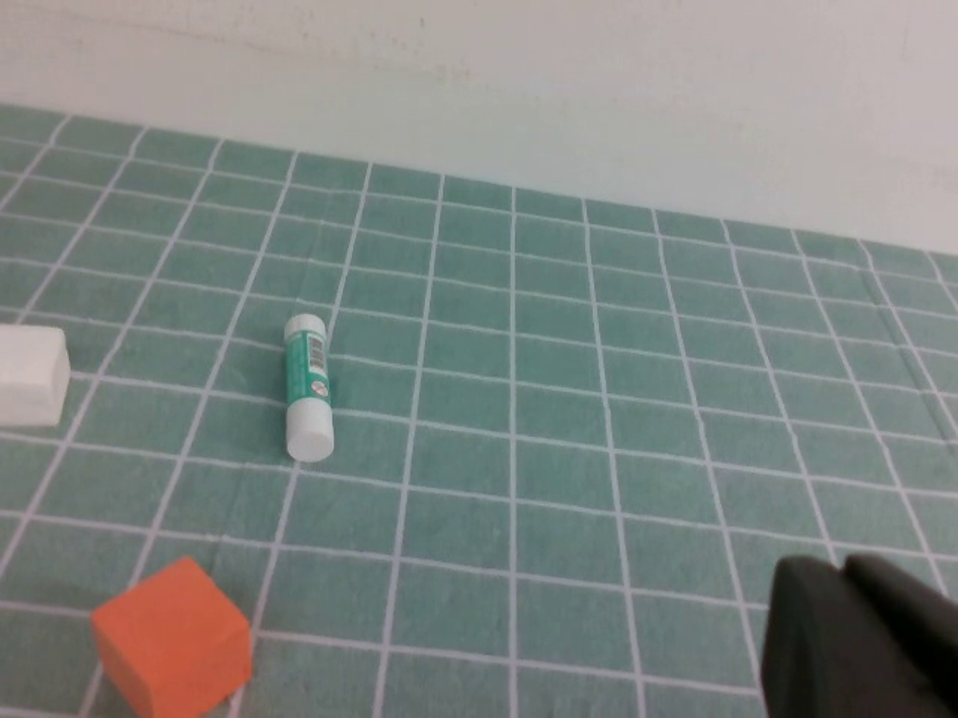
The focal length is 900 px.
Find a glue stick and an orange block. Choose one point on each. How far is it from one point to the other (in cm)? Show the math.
Glue stick: pixel (307, 380), depth: about 42.3 cm
Orange block: pixel (174, 646), depth: about 29.1 cm
Gap in the image plane: about 8.6 cm
Depth gap = 42.3 - 29.1 = 13.2 cm
Total distance = sqrt(gap in the image plane^2 + depth gap^2) = sqrt(8.6^2 + 13.2^2) = 15.8 cm
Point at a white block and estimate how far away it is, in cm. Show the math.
Location: (35, 362)
Edges: (35, 326), (35, 425)
Apparent size = 425 - 326 = 99 px
True size: about 4.4 cm
Depth = focal length * true size / apparent size = 900 * 4.4 / 99 = 40.0 cm
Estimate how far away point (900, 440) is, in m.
0.497
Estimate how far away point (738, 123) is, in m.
0.609
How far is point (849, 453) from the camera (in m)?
0.481
